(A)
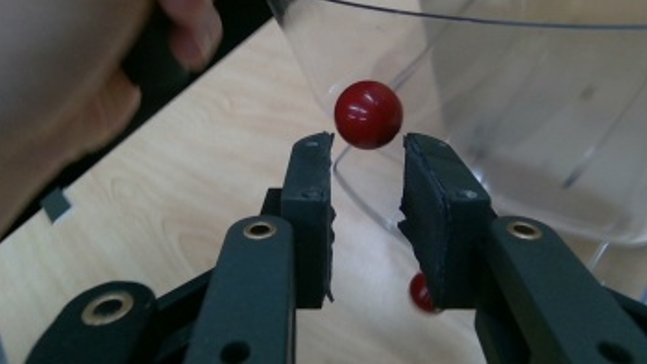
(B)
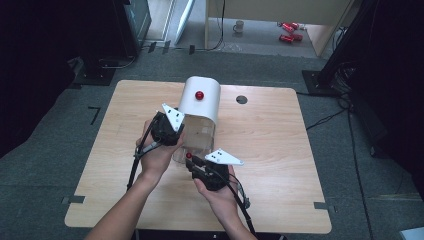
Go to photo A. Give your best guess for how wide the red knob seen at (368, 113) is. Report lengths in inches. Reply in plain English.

About 0.6 inches across.

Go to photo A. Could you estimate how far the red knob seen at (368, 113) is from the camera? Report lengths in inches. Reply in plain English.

Somewhere near 3.7 inches.

